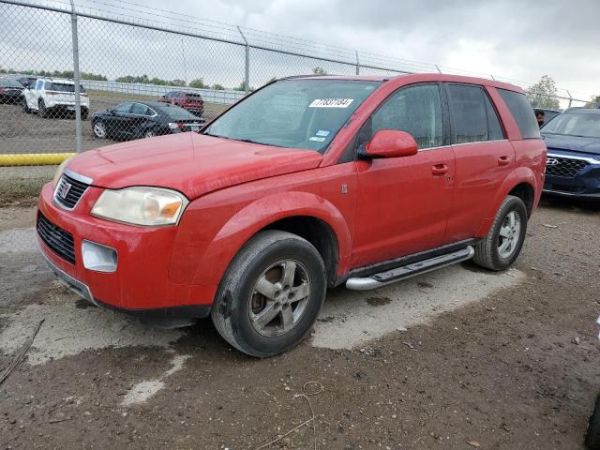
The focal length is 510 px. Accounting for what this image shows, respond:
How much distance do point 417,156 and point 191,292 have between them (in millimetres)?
1984

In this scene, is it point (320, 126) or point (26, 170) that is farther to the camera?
point (26, 170)

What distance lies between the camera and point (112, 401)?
264cm

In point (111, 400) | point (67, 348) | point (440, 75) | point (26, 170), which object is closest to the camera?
point (111, 400)

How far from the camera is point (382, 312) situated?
13.0ft

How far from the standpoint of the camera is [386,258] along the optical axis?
3797mm

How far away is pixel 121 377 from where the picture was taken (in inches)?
112

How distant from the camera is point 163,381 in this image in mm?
2848

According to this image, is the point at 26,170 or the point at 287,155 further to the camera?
the point at 26,170

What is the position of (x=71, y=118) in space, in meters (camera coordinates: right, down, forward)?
(-5.79, -2.70, 12.80)

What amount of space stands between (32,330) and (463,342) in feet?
9.60

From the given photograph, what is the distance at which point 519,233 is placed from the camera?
17.0 ft

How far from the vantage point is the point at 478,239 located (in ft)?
15.4

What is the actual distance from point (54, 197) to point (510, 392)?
118 inches

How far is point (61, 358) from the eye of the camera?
9.87ft

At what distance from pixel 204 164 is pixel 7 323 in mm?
1804

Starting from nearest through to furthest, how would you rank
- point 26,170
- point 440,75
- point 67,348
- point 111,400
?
point 111,400
point 67,348
point 440,75
point 26,170

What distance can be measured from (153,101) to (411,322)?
34.0 ft

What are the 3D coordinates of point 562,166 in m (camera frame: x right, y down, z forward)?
(4.30, -0.96, 8.30)

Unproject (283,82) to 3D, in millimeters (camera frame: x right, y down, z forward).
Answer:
(-141, -1219, 4336)

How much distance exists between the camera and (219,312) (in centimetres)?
288

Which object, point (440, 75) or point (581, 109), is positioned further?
point (581, 109)

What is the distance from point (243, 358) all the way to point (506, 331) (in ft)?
6.62
